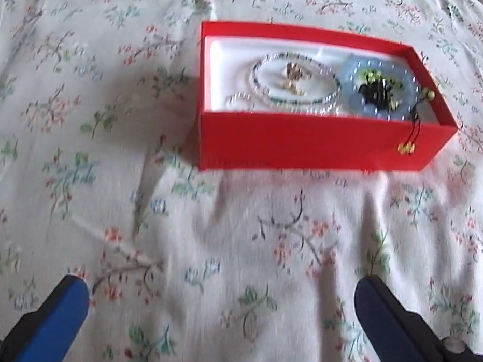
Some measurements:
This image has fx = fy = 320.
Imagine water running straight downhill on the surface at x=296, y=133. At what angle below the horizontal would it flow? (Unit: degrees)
88°

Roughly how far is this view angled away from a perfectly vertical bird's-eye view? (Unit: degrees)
29°

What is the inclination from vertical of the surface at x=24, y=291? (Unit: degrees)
90°

